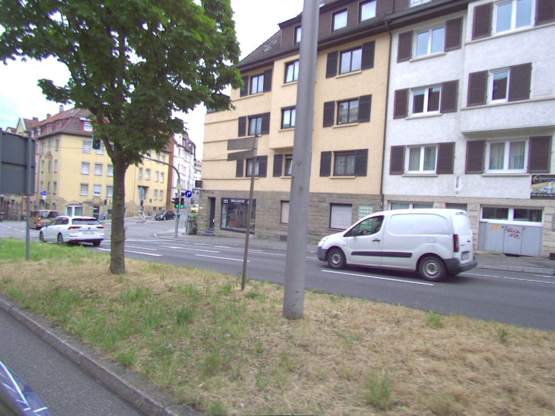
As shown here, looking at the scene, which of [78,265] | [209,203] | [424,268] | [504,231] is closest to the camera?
[504,231]

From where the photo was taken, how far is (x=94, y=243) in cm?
1742

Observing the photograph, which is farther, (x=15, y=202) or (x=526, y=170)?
(x=15, y=202)

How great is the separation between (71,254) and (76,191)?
48613mm

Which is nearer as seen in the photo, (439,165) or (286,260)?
(286,260)

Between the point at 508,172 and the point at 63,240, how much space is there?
2013 cm

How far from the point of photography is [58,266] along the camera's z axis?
342 inches

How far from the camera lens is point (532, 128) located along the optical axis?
1429 centimetres

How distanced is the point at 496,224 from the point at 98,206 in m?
57.7

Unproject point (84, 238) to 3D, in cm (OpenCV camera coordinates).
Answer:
(-886, 138, 1620)

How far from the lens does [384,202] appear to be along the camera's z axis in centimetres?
1854

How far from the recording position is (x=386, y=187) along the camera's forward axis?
1851 cm

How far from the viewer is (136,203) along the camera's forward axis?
57.7 meters

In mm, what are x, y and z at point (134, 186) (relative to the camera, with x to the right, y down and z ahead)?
(-23173, -3408, 56769)

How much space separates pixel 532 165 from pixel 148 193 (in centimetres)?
5711

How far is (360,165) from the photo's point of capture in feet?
64.2

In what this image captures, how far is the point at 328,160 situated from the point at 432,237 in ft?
43.5

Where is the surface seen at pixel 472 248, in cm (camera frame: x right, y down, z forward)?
(437, 88, 764)

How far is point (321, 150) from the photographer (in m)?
21.2

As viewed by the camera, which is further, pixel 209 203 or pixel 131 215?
pixel 131 215

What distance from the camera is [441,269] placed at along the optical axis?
8057mm

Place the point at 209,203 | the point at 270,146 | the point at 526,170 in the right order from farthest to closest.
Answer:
1. the point at 209,203
2. the point at 270,146
3. the point at 526,170

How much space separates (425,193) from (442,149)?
2.21 metres
